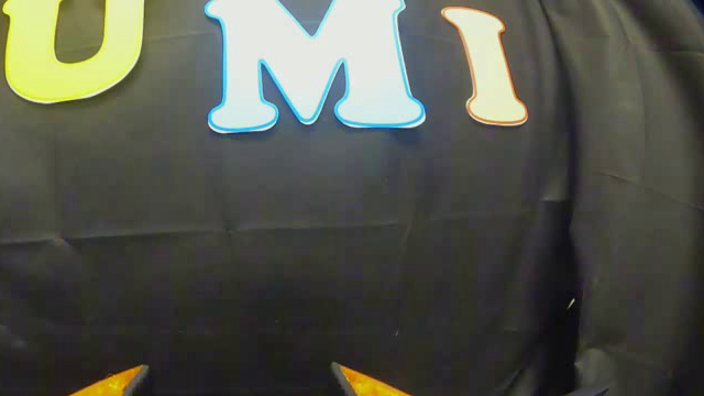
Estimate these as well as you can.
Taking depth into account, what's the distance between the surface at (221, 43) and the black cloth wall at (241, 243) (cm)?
38.1 centimetres.
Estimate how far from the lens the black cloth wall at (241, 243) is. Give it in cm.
54.9 centimetres.
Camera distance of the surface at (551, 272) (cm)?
71.6 centimetres.
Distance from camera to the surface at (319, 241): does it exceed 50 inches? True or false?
False.
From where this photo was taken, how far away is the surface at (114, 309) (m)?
0.496 metres.
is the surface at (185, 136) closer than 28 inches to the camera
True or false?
True.
